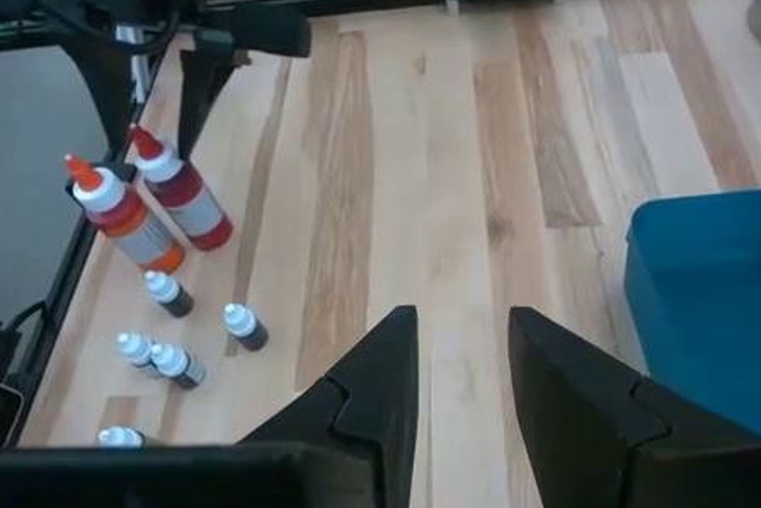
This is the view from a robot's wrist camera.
**Question:** left or right to line up w/ the orange-tipped bottle located at (114, 208)?
**Answer:** Left.

**Question:** If the hand keeps moving straight where it points, how far until the fingertips are level with the orange-tipped bottle located at (114, 208)? Roughly is fine.
**Answer:** 10 inches.

**Question:** How far ahead of your fingertips is the white cap located at (240, 319), counting only the way the gripper faces? Roughly is fine.
**Answer:** 8 inches.

